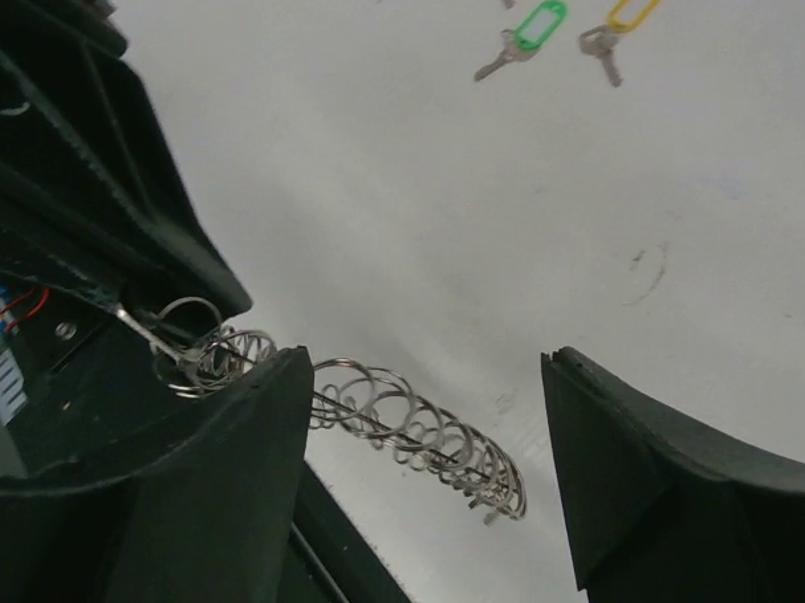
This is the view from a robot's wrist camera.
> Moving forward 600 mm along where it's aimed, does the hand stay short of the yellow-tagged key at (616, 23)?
nope
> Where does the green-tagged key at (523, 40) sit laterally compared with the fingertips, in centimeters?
From here, 7 cm to the right.
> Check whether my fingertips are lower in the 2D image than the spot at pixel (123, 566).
Nope.
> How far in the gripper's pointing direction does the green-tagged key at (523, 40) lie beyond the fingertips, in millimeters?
The green-tagged key at (523, 40) is 331 mm ahead.
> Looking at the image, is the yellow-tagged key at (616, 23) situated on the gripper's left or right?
Pretty sure it's right.
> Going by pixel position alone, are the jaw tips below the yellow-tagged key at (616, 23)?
Yep.
